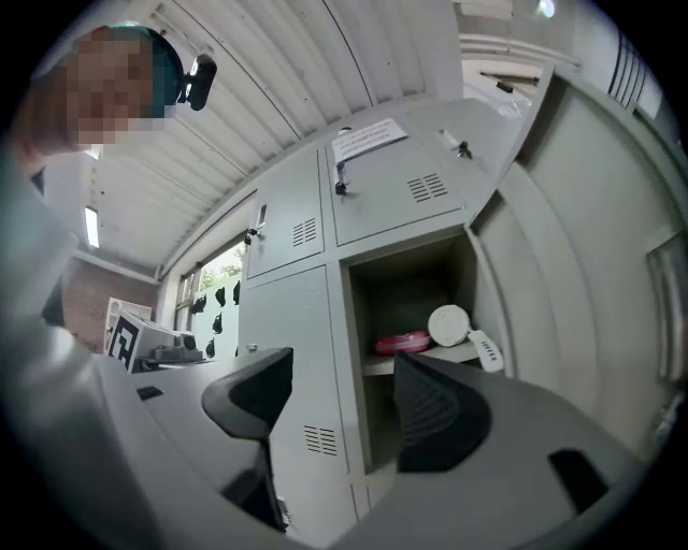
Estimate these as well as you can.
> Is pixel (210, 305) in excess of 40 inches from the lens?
Yes
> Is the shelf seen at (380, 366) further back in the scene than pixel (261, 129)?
No
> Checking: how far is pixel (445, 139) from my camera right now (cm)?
30.3 centimeters
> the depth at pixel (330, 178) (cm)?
41.0 centimeters
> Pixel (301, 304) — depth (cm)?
32.5 centimeters
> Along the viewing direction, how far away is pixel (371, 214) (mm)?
324 millimeters
